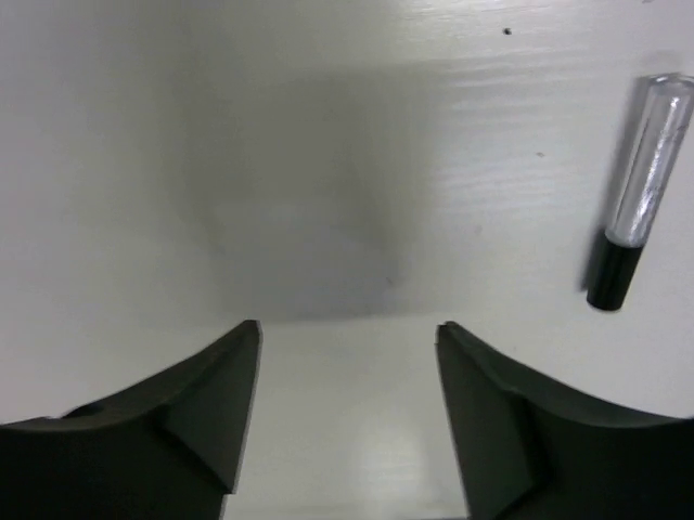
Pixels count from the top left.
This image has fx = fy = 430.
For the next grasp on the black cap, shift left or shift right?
right
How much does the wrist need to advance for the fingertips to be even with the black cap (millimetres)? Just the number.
31
